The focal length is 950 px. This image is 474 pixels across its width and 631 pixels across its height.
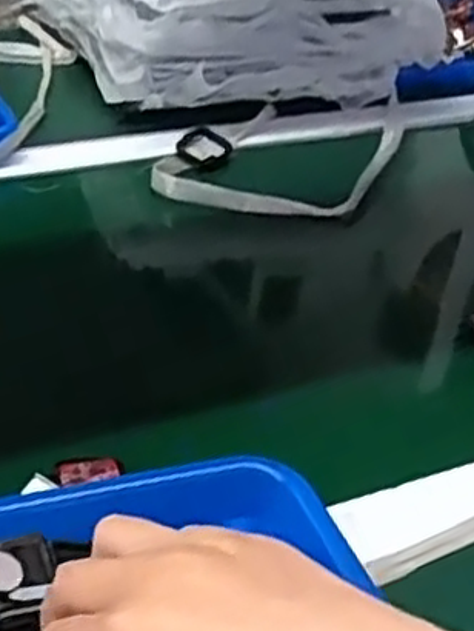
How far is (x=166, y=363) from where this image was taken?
6.718ft

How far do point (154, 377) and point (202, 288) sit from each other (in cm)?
21.6

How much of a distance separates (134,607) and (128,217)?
0.63 metres

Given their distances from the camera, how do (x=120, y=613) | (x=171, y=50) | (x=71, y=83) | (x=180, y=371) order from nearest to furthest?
1. (x=120, y=613)
2. (x=171, y=50)
3. (x=71, y=83)
4. (x=180, y=371)

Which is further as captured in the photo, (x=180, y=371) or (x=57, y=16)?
(x=180, y=371)

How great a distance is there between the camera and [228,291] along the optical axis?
2060 mm

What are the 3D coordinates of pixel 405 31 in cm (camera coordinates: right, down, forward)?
(15.1, -25.5, 89.6)

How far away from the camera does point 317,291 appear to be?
1.96m

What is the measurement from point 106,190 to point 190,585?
24.65 inches

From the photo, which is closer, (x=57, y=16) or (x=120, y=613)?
(x=120, y=613)

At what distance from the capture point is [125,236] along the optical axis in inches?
35.71

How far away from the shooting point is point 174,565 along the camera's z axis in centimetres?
29.2

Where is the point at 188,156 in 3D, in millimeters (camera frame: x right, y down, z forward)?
(-40, -130, 796)

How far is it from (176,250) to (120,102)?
5.83 inches

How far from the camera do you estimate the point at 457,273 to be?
1102 mm

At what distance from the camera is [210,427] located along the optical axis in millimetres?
1231

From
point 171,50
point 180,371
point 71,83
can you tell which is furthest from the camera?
point 180,371

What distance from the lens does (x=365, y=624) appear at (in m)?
0.27

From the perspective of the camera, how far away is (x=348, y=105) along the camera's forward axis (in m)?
0.91

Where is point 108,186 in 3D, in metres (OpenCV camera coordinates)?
(-0.117, -0.115, 0.869)

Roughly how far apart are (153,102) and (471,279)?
43.6cm

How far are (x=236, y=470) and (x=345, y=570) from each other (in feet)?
0.25
